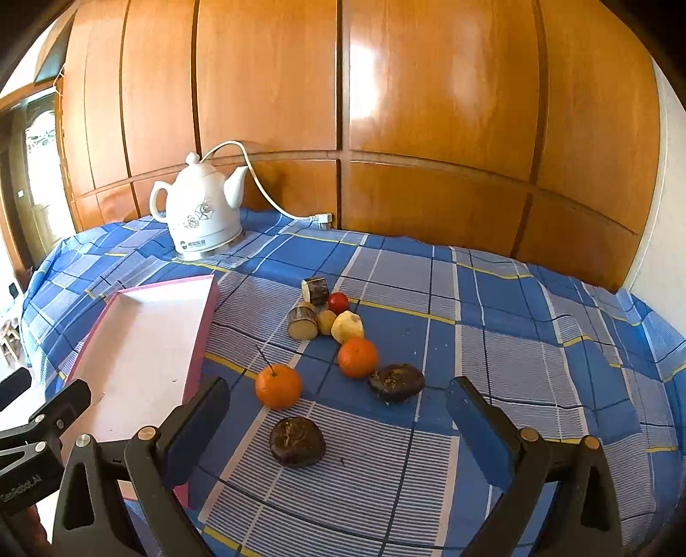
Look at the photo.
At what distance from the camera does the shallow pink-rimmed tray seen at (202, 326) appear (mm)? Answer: Approx. 267 mm.
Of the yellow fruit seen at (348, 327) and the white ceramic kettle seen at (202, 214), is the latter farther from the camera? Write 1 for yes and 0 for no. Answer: 1
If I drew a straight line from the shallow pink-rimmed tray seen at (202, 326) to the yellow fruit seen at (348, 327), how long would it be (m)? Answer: Approx. 0.162 m.
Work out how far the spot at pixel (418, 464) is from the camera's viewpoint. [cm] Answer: Approx. 17.9 cm.
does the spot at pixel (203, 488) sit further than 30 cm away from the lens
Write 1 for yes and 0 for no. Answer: 0
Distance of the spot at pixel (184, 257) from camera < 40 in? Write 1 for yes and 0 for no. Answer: 1
